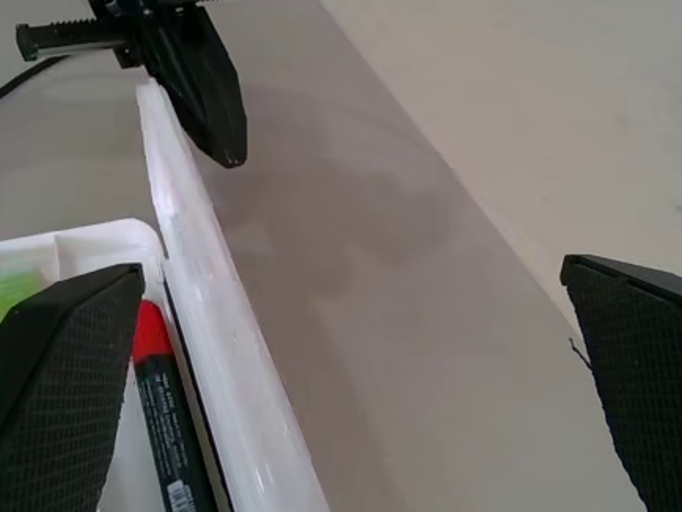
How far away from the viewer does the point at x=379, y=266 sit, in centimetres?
32.5cm

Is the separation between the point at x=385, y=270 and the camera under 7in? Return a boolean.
False

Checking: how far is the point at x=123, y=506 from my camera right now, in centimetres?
22.8cm

